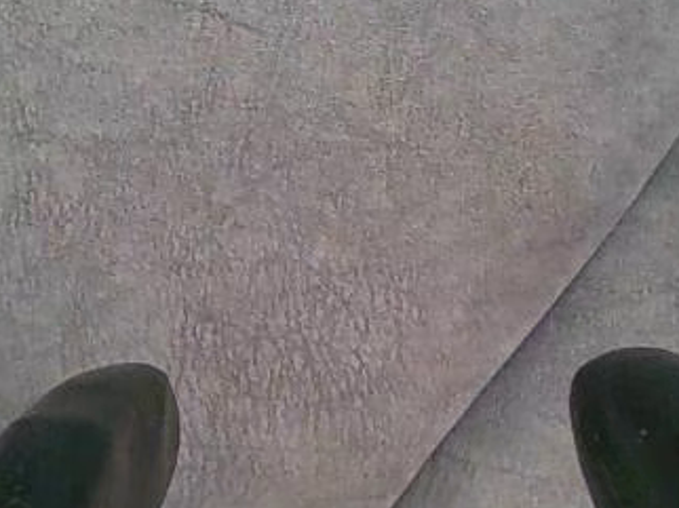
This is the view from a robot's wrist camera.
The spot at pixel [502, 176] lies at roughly 23.1cm from the camera.
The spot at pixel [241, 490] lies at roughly 23.6cm from the camera.
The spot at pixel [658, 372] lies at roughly 9.0cm from the camera.
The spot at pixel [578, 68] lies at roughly 23.5cm from the camera.
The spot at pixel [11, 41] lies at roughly 19.7cm from the camera.
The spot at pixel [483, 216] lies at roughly 23.1cm from the camera.
